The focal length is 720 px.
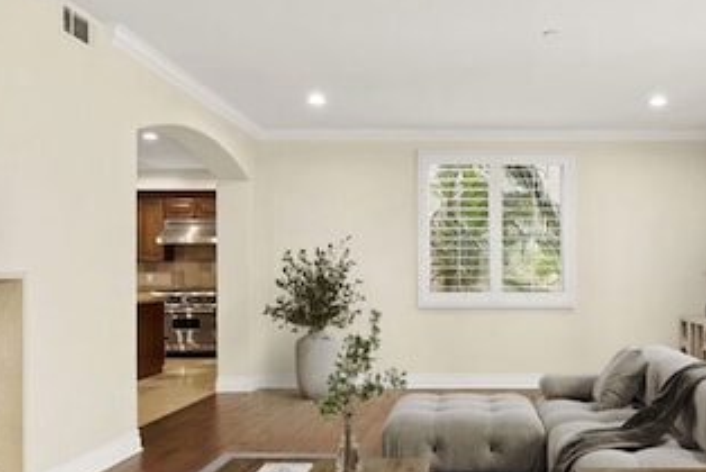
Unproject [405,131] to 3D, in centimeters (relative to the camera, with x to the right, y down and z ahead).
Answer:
(56, -105, 737)

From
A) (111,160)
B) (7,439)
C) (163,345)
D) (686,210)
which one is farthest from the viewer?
(163,345)

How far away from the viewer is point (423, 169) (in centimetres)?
738

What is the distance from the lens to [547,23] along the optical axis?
424 centimetres

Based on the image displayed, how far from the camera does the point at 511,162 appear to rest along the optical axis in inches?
286

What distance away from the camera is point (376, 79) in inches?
222

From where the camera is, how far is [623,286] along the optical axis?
712cm

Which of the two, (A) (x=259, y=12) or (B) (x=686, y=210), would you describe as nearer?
(A) (x=259, y=12)

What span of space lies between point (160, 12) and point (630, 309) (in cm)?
516

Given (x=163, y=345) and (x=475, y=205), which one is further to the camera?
(x=163, y=345)

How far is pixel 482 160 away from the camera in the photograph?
23.9ft

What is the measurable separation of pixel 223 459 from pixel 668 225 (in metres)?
4.95

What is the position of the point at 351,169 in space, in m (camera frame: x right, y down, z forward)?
(0.02, -0.67, 7.51)

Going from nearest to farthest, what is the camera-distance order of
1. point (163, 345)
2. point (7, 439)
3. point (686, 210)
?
point (7, 439), point (686, 210), point (163, 345)

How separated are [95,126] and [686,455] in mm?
3736

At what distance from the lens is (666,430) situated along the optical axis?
10.7 ft

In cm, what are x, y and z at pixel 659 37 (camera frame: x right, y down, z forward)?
(194, -125, 441)

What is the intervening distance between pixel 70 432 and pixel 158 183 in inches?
264

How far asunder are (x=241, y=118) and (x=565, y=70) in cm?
314

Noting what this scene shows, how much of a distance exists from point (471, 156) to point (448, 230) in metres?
0.79

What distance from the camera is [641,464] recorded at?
2.94 metres

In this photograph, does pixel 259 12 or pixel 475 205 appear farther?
pixel 475 205

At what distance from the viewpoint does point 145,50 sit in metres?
5.08
